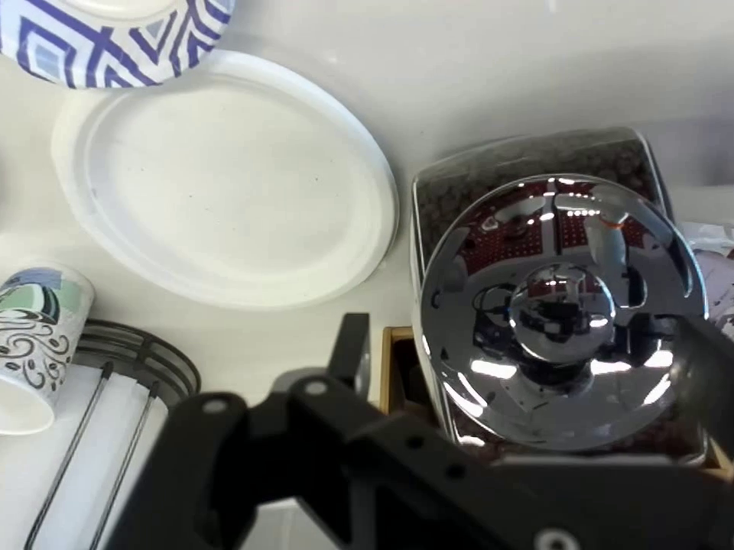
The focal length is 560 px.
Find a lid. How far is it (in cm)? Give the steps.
Location: (563, 277)
Endpoints: (511, 439), (607, 181)
Size in the image = sqrt((607 - 511)^2 + (439 - 181)^2) = 275 px
True size: about 12.8 cm
Depth = focal length * true size / size in the image = 560 * 12.8 / 275 = 26.1 cm
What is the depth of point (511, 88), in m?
0.343
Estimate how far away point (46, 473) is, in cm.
41.6
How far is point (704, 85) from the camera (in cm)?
34.0
